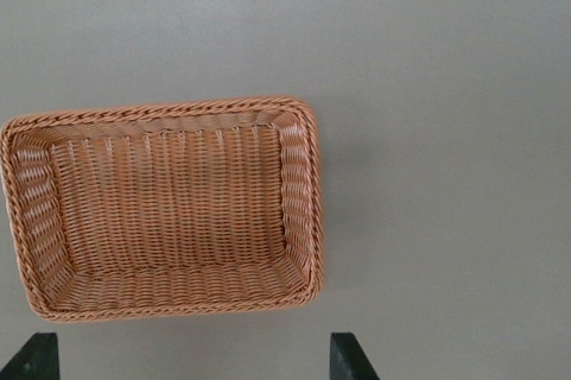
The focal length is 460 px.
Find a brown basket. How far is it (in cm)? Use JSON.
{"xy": [160, 111], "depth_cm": 48.6}
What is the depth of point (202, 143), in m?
0.55
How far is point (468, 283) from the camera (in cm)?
59.1
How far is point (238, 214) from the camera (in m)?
0.56
